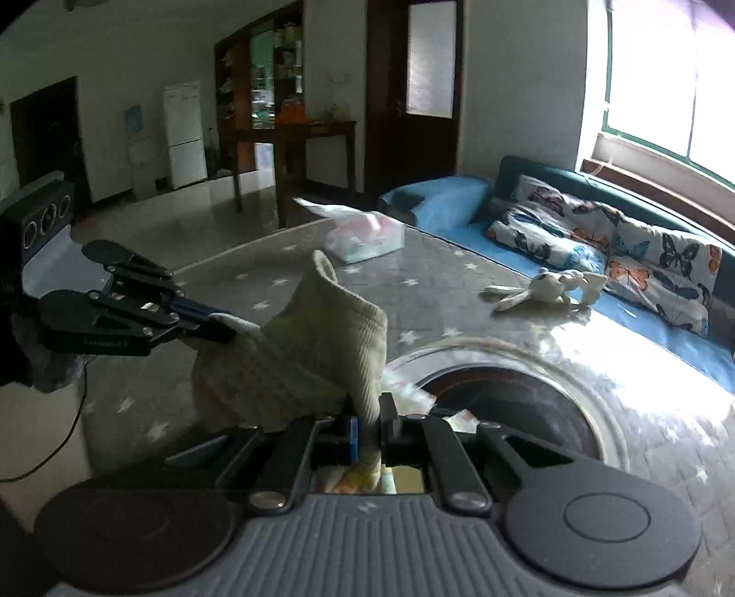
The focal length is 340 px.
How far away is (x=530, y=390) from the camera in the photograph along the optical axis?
366 mm

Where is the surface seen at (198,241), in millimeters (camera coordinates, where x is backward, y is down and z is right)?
(-2435, -615, -1340)

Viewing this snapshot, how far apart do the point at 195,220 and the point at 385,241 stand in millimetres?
2903

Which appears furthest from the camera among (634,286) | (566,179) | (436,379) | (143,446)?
(566,179)

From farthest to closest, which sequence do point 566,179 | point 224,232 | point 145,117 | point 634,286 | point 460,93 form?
point 145,117 > point 224,232 > point 460,93 > point 566,179 > point 634,286

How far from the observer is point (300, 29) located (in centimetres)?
242.1

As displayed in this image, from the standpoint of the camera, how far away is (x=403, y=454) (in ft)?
0.307

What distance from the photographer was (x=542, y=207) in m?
1.485

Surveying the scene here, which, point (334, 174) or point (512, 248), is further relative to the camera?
point (334, 174)

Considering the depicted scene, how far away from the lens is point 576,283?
0.487m

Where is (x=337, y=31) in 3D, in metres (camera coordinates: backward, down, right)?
(-2.094, -2.398, -0.250)

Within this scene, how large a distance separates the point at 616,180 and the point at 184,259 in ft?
9.396

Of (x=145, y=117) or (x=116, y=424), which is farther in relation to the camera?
(x=145, y=117)

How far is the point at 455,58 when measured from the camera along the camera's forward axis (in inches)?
63.85

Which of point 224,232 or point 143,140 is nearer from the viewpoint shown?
point 224,232

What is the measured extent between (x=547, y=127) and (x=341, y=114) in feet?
5.584

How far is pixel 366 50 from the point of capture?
202.3 centimetres

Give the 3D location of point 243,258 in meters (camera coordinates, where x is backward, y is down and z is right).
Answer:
(-0.613, -0.116, -0.236)

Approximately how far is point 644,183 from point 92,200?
19.036 feet

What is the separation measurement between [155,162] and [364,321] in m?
5.121

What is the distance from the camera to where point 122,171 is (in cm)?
351.6

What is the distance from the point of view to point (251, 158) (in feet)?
13.503

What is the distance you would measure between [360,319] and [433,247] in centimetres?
55.4
